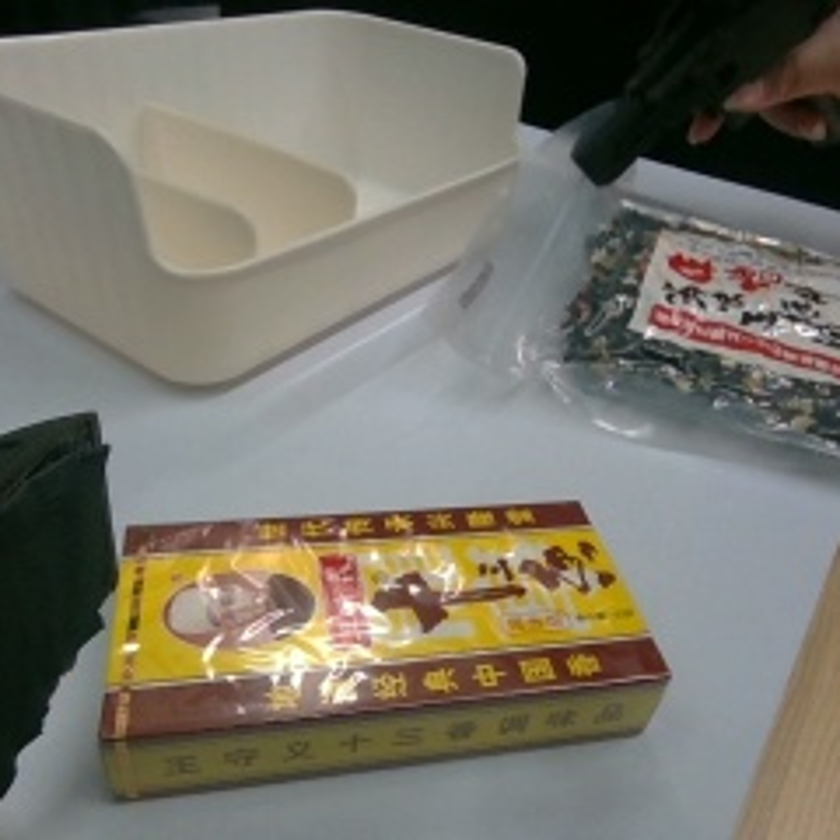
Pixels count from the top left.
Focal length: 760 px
Query: Work out how far the red-and-gold packet seen at (341, 642) is from the white divided tray seen at (236, 169). Answer in cm.
Result: About 22.6 cm.
Query: Report the longest visible dimension of the red-and-gold packet. Answer in cm.
Result: 11.8 cm end to end.
Query: Can you estimate how wide the red-and-gold packet actually is (cm)?
Result: Around 6.0 cm across.
Query: For this photo, is the red-and-gold packet or the white divided tray closer to the camera?
Result: The red-and-gold packet is closer.
